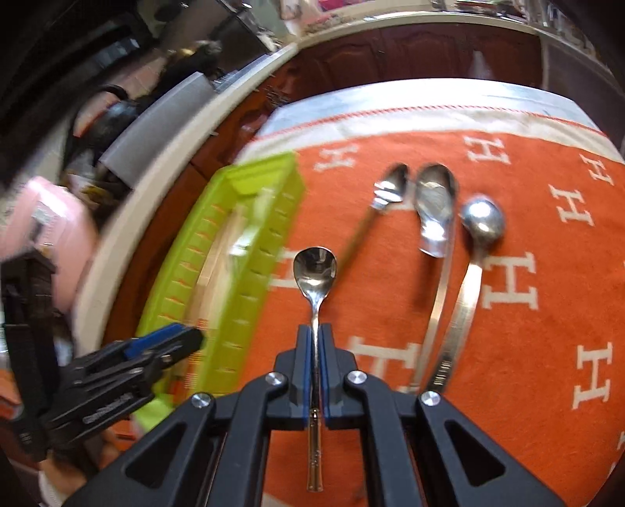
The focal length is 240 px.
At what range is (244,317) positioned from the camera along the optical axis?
180 mm

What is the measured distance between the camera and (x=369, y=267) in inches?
7.02

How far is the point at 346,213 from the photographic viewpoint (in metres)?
0.214

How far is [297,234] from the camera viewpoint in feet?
0.743

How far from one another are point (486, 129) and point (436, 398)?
0.293 metres

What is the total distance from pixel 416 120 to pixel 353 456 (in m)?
0.349

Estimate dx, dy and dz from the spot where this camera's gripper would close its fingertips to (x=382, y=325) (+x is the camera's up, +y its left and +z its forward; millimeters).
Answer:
(-2, -46, 24)

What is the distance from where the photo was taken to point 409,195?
0.193 m

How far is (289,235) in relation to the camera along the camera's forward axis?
0.753 feet

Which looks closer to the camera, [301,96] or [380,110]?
[380,110]

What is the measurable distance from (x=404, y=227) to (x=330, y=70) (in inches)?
40.19

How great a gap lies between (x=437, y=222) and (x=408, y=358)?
103 mm

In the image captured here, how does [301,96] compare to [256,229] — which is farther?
[301,96]

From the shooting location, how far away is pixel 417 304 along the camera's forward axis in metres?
0.150

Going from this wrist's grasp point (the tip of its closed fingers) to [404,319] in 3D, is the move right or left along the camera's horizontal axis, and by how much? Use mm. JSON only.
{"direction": "right", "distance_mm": 60}

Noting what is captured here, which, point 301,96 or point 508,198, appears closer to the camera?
point 508,198

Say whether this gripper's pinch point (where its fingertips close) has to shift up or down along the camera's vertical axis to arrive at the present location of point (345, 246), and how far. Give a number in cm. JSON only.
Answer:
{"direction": "up", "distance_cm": 5.5}

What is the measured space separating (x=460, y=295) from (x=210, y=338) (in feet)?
0.557

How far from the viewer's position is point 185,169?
374 mm

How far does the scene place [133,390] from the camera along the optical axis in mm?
86

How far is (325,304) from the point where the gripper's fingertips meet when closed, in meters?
0.051

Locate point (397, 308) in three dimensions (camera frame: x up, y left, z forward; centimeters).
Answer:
(-2.7, -5.7, 15.5)

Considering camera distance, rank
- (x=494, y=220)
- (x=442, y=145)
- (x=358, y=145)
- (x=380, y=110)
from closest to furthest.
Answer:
(x=494, y=220)
(x=442, y=145)
(x=358, y=145)
(x=380, y=110)

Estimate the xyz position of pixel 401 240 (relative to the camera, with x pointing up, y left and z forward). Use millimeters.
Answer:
(22, -69, 177)

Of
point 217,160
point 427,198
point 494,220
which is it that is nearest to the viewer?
point 494,220

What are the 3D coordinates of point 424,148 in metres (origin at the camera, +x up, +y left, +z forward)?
(0.130, -0.119, 0.213)

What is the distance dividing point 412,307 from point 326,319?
62mm
